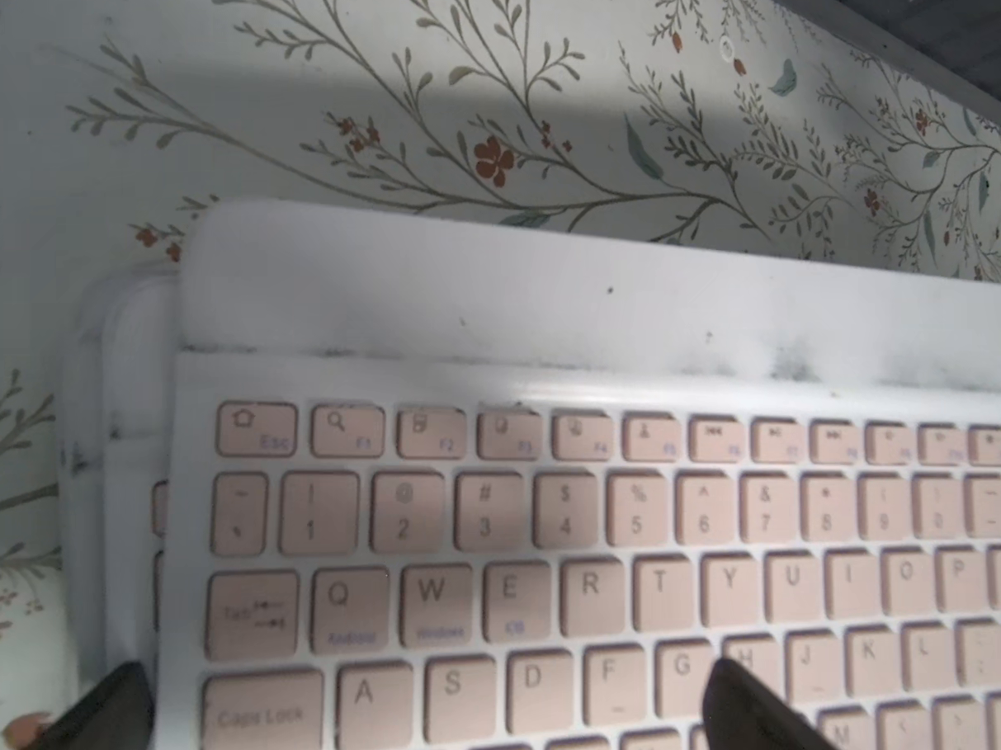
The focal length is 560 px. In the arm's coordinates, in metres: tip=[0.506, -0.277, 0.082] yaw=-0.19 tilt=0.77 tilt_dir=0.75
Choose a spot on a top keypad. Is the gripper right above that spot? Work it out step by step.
Top keypad: pixel (618, 566)
Spot straight below the gripper: (395, 666)
Error right in the picture ≈ 0.044 m
Error up in the picture ≈ 0.016 m
Picture right, in the arm's axes = (cos(yaw), sin(yaw)) = (cos(-0.19), sin(-0.19)) = (0.982, -0.189)
Picture up, in the arm's axes = (-sin(yaw), cos(yaw)) = (0.189, 0.982)
Move = error right × picture right + error up × picture up = 0.044 × (0.982, -0.189) + 0.016 × (0.189, 0.982) = (0.046, 0.007) m
Goal = tip + move = (0.506, -0.277) + (0.046, 0.007) = (0.552, -0.270) m
Length of the move = √(0.046² + 0.007²) = 0.047 m
Lined up (within 0.02 m)? 0.047 ≥ 0.02, so no
